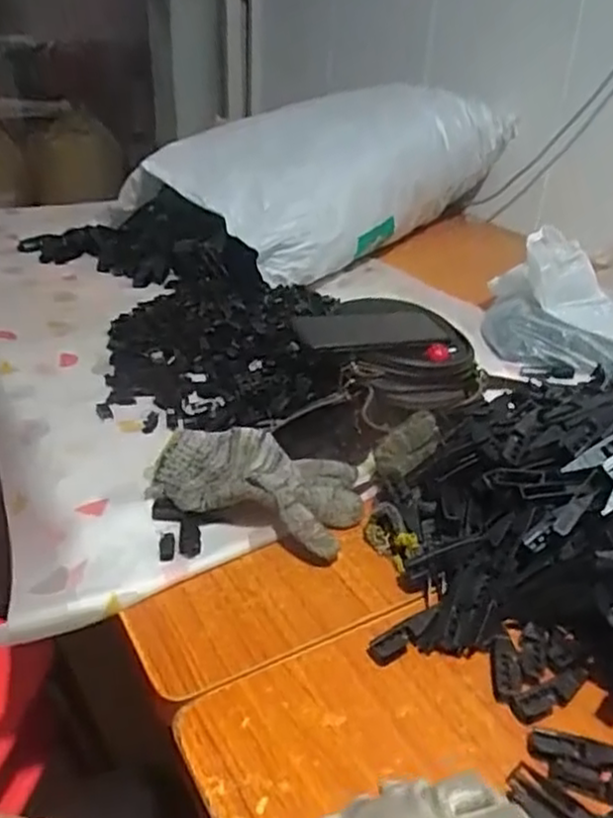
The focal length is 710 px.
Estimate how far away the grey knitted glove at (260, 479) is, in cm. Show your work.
Edges: (162, 450), (360, 520)
Actual size ≈ 18.4 cm
Size in pixels = √((360 - 162)² + (520 - 450)²) = 210 px
Distance from the camera = focal length · actual size / size in pixels = 710 · 18.4 / 210 = 62.2 cm
